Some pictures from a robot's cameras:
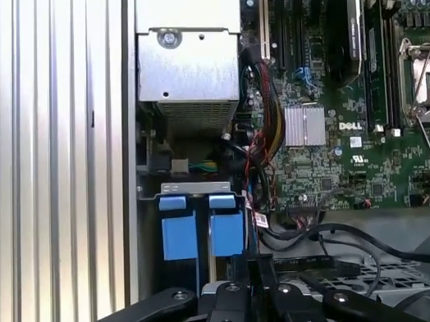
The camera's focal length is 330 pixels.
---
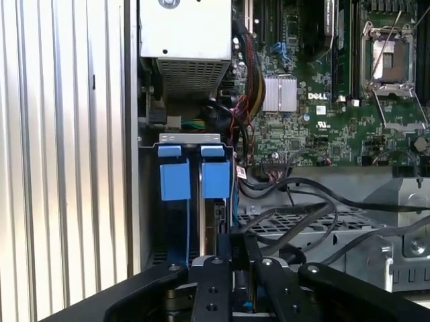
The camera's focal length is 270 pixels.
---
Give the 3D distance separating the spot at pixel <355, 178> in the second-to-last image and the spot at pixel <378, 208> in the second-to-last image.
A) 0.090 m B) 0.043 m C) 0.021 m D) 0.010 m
B) 0.043 m

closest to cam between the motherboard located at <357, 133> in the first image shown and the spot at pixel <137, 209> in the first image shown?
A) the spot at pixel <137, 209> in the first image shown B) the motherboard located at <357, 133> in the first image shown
A) the spot at pixel <137, 209> in the first image shown

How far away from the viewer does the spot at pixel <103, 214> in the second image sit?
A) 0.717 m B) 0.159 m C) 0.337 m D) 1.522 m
C) 0.337 m

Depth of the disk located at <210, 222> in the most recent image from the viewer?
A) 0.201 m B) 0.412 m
A) 0.201 m

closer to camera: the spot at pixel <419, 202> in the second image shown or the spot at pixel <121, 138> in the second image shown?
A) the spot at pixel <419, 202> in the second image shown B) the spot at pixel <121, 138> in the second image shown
A) the spot at pixel <419, 202> in the second image shown

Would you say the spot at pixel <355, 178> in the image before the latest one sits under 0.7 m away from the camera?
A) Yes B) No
A) Yes

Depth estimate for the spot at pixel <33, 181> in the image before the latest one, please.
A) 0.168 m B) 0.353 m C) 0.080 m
B) 0.353 m

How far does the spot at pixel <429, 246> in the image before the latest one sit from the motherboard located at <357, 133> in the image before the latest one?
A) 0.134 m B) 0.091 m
A) 0.134 m

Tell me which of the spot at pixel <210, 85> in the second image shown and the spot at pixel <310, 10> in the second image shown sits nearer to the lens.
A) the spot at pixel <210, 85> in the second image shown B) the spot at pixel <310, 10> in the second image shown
A) the spot at pixel <210, 85> in the second image shown

